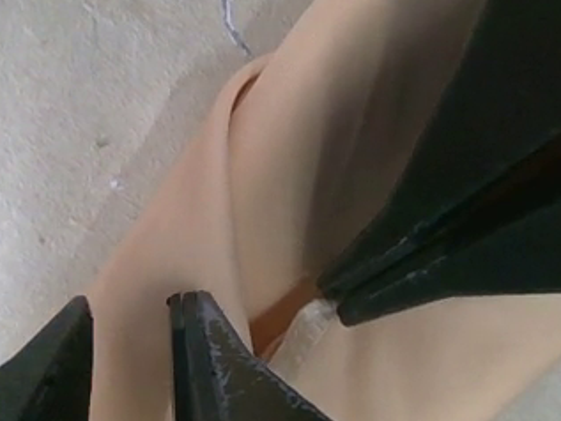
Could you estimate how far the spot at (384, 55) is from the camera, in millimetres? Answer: 159 millimetres
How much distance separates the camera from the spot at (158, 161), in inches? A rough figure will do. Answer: 7 inches
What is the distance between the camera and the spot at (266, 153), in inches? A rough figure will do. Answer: 6 inches
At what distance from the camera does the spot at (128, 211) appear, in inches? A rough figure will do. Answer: 7 inches
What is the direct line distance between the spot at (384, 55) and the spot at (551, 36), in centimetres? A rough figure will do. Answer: 7 centimetres
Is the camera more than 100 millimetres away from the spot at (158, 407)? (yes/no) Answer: yes
